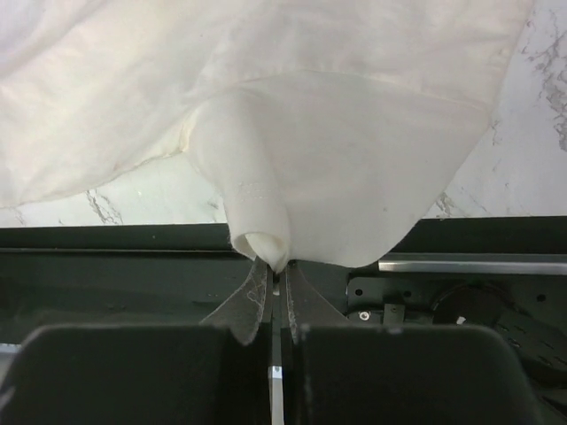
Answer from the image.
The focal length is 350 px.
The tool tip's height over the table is 0.155 metres.
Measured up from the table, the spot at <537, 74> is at 0.000 metres.
